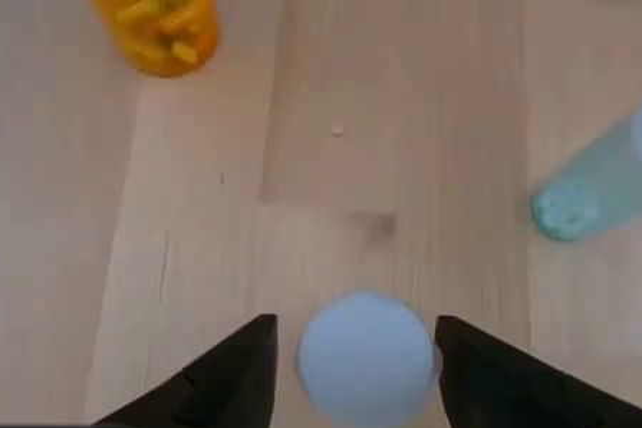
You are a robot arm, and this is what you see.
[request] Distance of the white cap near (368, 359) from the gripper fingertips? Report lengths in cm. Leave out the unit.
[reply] 1.2
